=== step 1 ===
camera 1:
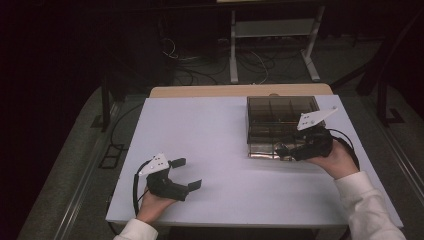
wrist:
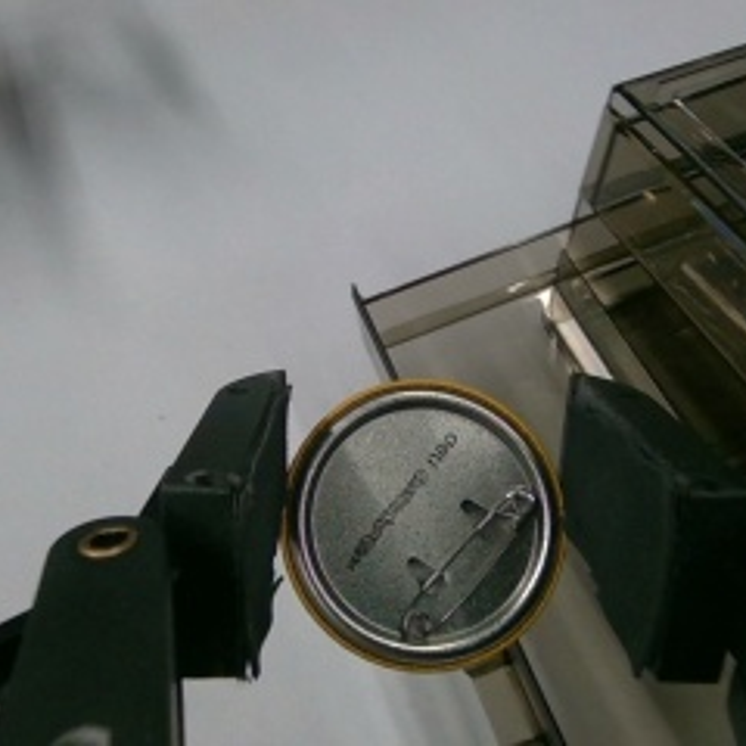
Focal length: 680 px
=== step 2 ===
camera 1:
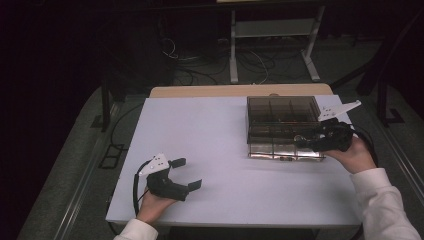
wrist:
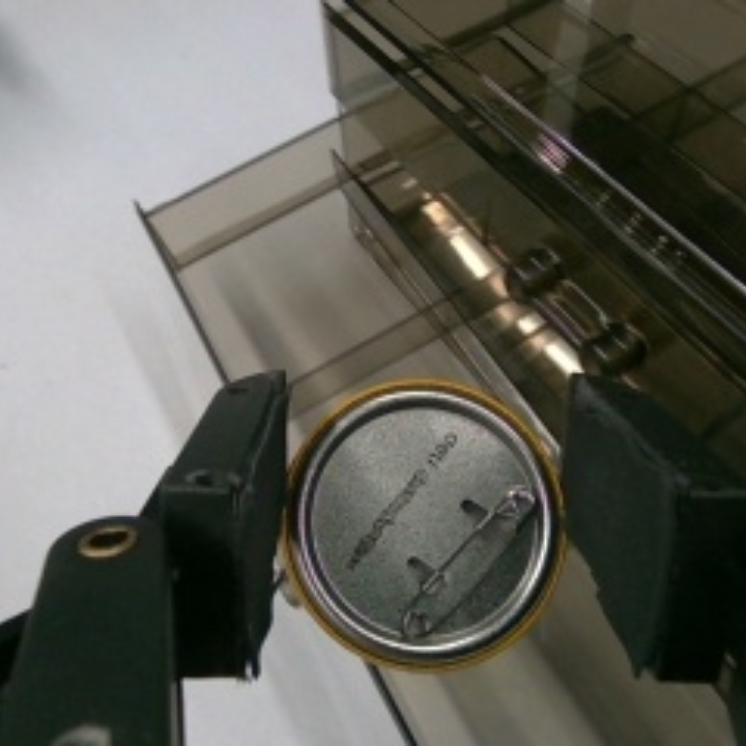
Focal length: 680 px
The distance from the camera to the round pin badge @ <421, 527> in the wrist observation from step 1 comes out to 9 cm.
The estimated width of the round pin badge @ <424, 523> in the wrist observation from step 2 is 3 cm.
